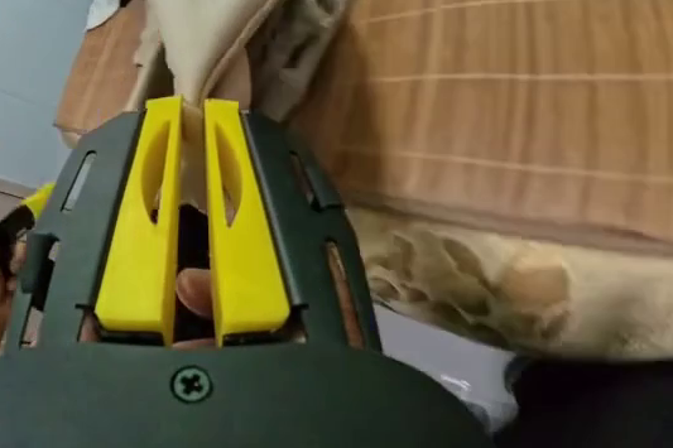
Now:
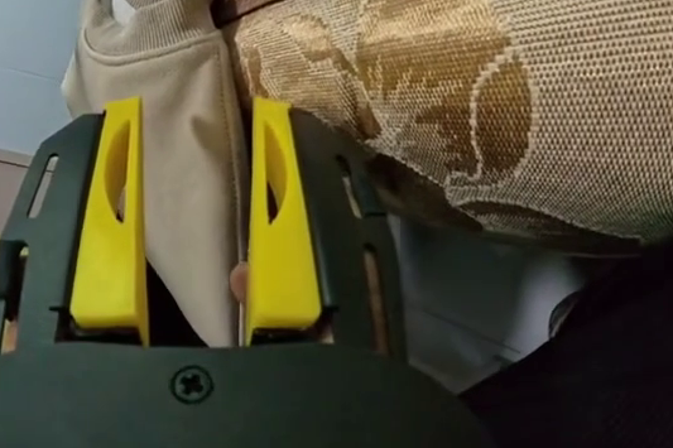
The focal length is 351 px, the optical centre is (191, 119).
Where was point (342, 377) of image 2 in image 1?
on the gripper
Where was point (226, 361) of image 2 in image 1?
on the gripper
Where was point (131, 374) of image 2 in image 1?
on the gripper
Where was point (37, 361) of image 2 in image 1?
on the gripper
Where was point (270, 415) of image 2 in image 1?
on the gripper
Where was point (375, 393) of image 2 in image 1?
on the gripper
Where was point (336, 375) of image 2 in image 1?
on the gripper
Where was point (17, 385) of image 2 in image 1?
on the gripper
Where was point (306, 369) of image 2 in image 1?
on the gripper
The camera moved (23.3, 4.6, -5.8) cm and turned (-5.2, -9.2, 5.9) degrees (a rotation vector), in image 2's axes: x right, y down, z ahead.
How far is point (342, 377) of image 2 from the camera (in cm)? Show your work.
Same point in image 1: it moves with the camera, so can't triangulate
Depth ≈ 4.4 cm
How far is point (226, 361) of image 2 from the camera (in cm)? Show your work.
Same point in image 1: it moves with the camera, so can't triangulate
Depth ≈ 4.8 cm
